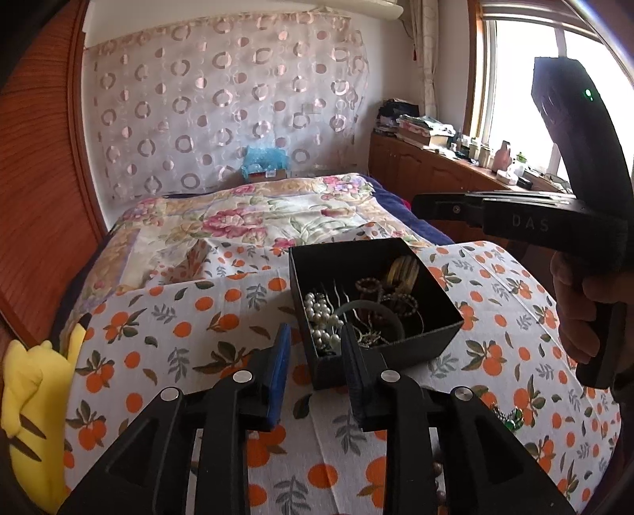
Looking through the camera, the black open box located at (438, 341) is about eighteen centimetres away.
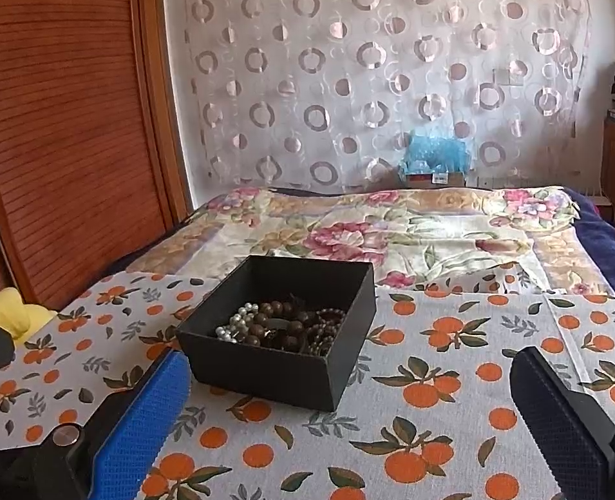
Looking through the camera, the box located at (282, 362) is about twenty-six centimetres away.
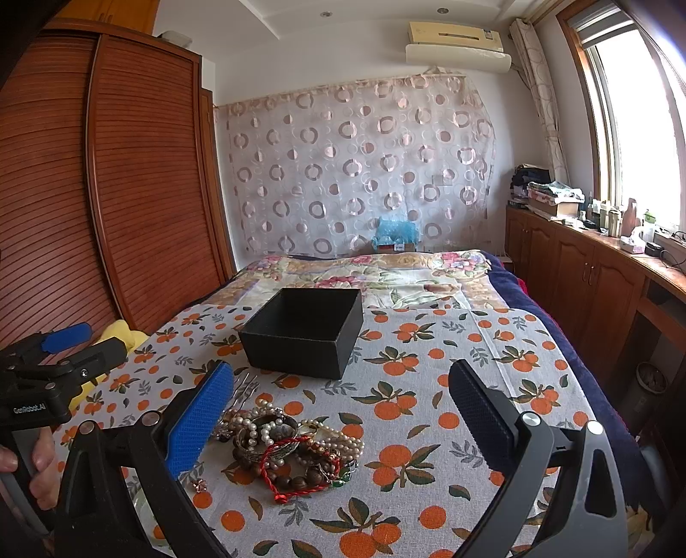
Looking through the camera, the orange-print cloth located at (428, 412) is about twenty-three centimetres away.
